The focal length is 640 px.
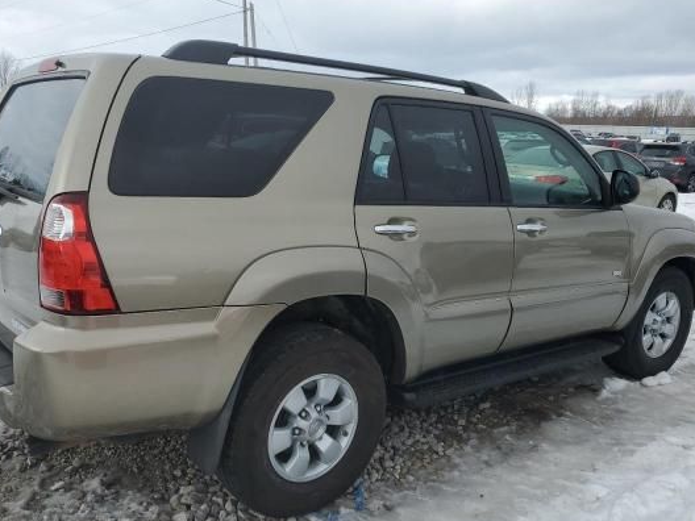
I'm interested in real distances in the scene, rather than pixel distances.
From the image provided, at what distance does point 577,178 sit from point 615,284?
2.30 ft

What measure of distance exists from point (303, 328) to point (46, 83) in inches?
58.8

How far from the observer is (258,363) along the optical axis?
2480mm

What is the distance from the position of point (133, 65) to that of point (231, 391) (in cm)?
123

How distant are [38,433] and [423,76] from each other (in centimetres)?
241

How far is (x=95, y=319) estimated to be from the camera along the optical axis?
2.10 metres

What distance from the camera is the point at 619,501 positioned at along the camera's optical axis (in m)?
2.87

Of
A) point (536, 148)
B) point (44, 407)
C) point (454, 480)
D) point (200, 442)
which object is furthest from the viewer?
point (536, 148)

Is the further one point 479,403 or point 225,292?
point 479,403

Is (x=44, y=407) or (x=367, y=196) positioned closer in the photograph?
(x=44, y=407)

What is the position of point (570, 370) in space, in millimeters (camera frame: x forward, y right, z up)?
(4711, 1626, -803)

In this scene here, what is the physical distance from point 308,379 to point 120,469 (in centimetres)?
119

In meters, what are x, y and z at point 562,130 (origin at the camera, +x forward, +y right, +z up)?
(3.82, 1.26, 0.76)

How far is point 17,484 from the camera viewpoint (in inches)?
114

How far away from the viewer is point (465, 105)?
331 cm

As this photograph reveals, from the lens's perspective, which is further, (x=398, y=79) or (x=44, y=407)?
(x=398, y=79)

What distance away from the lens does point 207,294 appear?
7.42ft

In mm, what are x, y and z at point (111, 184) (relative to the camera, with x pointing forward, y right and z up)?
(2133, -792, 253)

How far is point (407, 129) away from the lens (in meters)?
3.01

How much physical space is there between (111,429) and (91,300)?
0.48m

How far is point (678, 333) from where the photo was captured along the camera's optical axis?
4.60 m

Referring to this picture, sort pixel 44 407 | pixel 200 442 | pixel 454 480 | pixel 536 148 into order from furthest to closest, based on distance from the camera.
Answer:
pixel 536 148
pixel 454 480
pixel 200 442
pixel 44 407

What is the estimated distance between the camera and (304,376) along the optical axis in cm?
257
